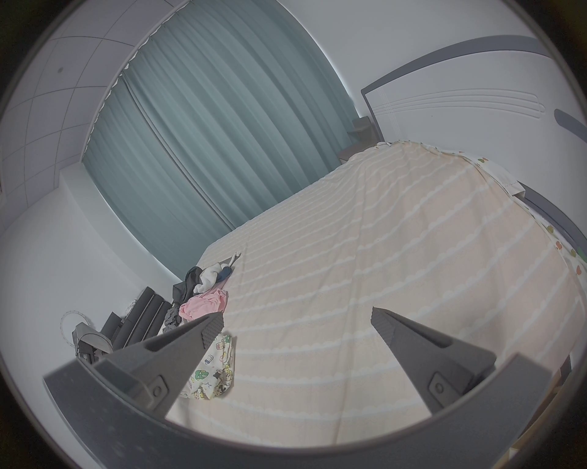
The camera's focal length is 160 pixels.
point 239,272 depth from viewpoint: 79.2cm.
depth reading for point 208,229: 180.7cm.
point 182,221 z distance from camera: 173.4cm.
point 251,254 distance from viewpoint: 88.5cm.
